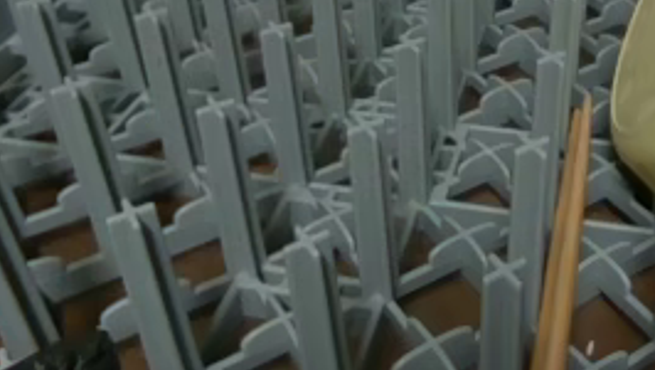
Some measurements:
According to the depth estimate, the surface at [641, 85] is 30.7 cm from the camera.
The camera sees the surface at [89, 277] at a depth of 33.9 cm.
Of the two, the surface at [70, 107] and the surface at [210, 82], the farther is the surface at [210, 82].
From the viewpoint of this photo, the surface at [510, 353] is 21.8 cm away.
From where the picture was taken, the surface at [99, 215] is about 31.8 cm away.
